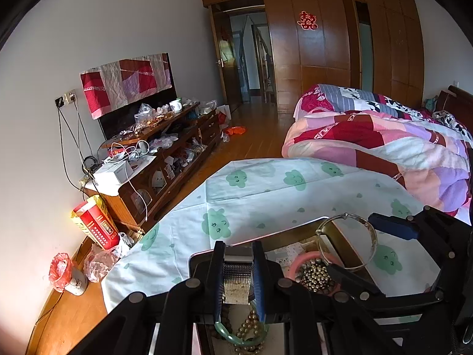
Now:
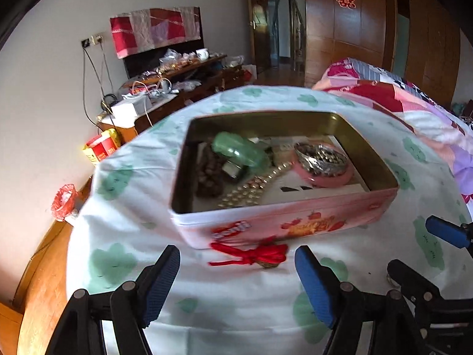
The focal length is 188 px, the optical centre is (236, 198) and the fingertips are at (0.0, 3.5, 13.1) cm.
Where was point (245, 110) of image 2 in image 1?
[234, 213]
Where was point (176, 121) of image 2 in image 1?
[168, 236]
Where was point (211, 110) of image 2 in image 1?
[201, 217]
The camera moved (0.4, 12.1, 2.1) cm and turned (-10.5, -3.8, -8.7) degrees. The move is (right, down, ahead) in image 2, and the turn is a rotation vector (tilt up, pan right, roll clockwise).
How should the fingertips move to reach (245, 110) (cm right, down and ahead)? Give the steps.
Match in image 1: (234, 213)
Lens distortion: too large to triangulate
Depth by eye ≈ 30.8 cm
Right of the camera ≈ 1.6 cm
Down from the camera ≈ -15.6 cm
From the fingertips = (right, down, depth) − fingertips = (1.6, -15.6, 30.8) − (0.0, 3.5, 13.1) = (1.6, -19.1, 17.7) cm
If I closed now, would that point be between the fingertips? no
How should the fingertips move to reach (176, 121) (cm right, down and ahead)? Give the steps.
Match in image 1: (168, 236)
Lens distortion: too large to triangulate
Depth by eye ≈ 29.3 cm
Right of the camera ≈ -10.5 cm
Down from the camera ≈ -13.2 cm
From the fingertips = (right, down, depth) − fingertips = (-10.5, -13.2, 29.3) − (0.0, 3.5, 13.1) = (-10.5, -16.7, 16.2) cm
If I closed now, would that point be between the fingertips? no
